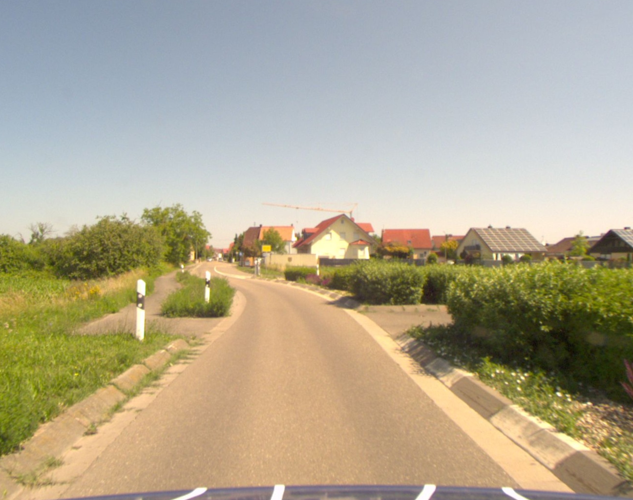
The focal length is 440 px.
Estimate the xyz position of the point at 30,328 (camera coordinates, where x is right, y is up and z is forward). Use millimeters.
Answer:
(-6198, -1696, 9041)

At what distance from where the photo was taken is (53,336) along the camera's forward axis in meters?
7.95

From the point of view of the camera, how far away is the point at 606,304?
5.55m

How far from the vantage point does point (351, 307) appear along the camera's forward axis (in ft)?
46.5

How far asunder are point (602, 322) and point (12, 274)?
170ft

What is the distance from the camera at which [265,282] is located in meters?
30.0

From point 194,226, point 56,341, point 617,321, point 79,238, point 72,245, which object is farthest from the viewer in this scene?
point 194,226

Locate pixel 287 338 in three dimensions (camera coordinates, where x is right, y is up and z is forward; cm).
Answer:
(-64, -186, 921)

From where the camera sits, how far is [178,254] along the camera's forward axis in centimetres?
6544

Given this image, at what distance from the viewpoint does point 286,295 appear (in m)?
20.0

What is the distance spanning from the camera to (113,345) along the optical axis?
7.60 m

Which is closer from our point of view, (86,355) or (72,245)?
(86,355)

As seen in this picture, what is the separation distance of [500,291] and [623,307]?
1.27m

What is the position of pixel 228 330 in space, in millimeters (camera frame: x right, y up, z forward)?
(-2167, -1958, 10611)

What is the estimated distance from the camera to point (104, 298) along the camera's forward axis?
601 inches

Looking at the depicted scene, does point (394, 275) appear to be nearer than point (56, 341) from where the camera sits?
No

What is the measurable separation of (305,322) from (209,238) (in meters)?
58.7

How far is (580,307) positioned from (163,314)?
1026 centimetres

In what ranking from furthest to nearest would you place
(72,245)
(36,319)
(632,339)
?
1. (72,245)
2. (36,319)
3. (632,339)

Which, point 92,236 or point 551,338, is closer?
point 551,338

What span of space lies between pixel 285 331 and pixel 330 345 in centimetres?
199

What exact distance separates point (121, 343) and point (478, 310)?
6013 mm

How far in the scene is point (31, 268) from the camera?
46.2m
